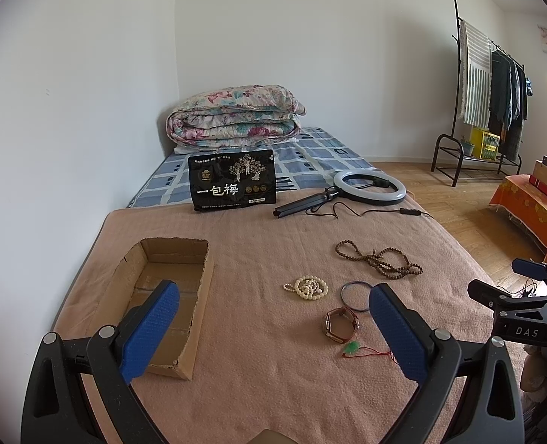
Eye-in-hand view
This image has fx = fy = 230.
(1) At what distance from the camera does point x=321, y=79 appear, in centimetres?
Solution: Somewhere near 147.4 centimetres.
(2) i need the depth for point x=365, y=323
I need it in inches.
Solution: I'd say 13.1 inches.
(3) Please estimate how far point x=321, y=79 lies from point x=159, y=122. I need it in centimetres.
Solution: My estimate is 117.3 centimetres.
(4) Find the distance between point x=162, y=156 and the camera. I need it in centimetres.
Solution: About 110.8 centimetres.
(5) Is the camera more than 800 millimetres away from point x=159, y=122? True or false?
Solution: true
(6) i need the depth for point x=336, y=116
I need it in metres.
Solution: The depth is 1.637 metres.
